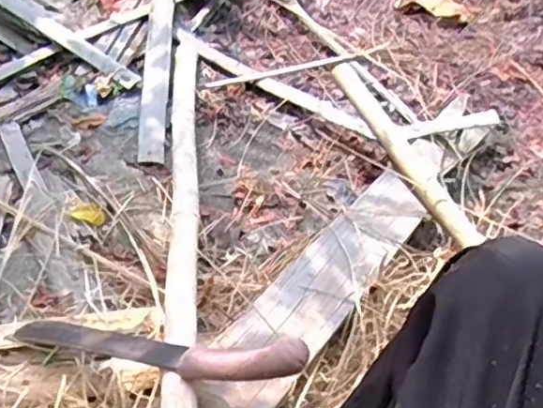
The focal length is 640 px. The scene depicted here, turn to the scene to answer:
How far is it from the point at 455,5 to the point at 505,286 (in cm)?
146.5

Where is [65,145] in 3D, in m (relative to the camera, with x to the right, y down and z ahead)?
(-0.360, -0.101, 1.124)

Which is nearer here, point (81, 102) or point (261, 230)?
point (261, 230)

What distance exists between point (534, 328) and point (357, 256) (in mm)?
488

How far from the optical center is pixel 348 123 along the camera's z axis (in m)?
1.20

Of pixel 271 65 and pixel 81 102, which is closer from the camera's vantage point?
pixel 81 102

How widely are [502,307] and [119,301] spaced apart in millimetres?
616

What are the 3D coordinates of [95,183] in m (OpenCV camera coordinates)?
(-0.287, -0.034, 1.048)

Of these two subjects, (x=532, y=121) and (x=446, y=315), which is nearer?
(x=446, y=315)

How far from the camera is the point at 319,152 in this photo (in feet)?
3.89

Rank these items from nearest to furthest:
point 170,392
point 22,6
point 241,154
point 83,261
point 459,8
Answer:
point 170,392 < point 83,261 < point 241,154 < point 22,6 < point 459,8

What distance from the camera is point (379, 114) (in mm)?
1081

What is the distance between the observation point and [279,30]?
1.54 metres

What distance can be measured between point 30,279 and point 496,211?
0.76 m

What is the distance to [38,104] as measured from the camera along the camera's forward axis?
3.841 ft

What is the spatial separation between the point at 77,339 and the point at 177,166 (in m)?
0.32

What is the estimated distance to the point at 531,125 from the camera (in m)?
1.32

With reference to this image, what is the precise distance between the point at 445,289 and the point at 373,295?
43.3cm

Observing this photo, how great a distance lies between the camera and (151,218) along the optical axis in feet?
3.35

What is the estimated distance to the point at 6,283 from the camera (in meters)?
0.88

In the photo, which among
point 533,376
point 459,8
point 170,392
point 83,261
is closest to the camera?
point 533,376

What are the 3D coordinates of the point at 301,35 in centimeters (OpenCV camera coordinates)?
(7.1, -40.1, 152.4)

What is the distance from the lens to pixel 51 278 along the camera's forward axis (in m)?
0.90
